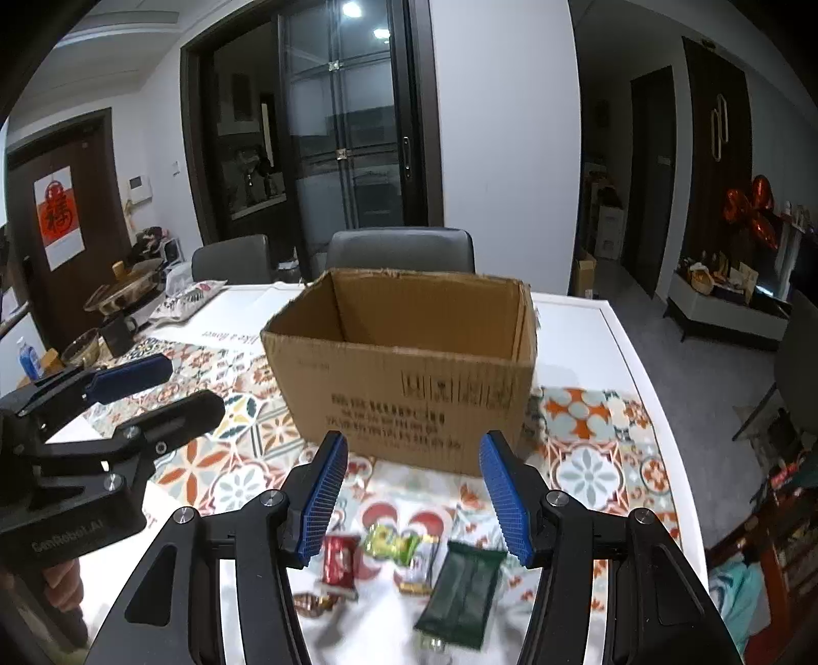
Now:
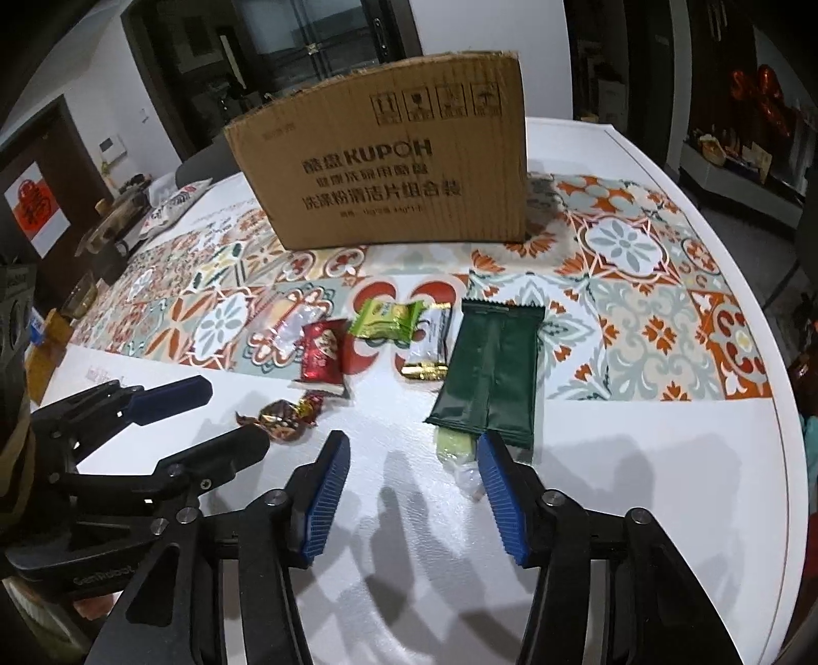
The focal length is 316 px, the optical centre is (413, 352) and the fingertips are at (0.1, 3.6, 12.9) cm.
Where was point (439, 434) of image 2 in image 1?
[421, 637]
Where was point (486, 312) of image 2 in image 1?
[465, 551]
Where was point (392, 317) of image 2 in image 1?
[395, 548]
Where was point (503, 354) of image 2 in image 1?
[472, 586]
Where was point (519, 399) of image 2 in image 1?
[477, 618]
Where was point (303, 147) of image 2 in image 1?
[334, 384]
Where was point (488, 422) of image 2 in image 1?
[455, 632]
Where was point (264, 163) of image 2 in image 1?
[295, 380]
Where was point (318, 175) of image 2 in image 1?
[344, 408]
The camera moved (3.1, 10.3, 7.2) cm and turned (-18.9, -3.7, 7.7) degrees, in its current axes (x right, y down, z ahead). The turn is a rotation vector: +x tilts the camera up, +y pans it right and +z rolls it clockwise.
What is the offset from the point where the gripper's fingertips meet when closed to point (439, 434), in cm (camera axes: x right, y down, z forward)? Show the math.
Match in image 1: (421, 637)
Lens distortion: too large to triangulate
Depth by eye ≈ 15.9 cm
Right of the camera = (x - centre x) × depth / focal length = (439 - 413) × 15.9 / 316 = 1.3 cm
Down from the camera = (y - centre y) × depth / focal length = (434 - 352) × 15.9 / 316 = 4.1 cm
Offset = (right, down, depth) - fingertips = (1.3, 4.1, 15.9) - (0.1, 3.6, 12.9) = (1.2, 0.5, 3.0) cm
Between the fingers? no
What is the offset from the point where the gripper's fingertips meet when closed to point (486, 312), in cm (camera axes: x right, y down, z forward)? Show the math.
Match in image 1: (465, 551)
Lens distortion: too large to triangulate
Depth by eye ≈ 19.0 cm
Right of the camera = (x - centre x) × depth / focal length = (486 - 413) × 19.0 / 316 = 4.4 cm
Down from the camera = (y - centre y) × depth / focal length = (312 - 352) × 19.0 / 316 = -2.4 cm
Offset = (right, down, depth) - fingertips = (4.4, -2.4, 19.0) - (0.1, 3.6, 12.9) = (4.3, -6.0, 6.1) cm
Between the fingers? no
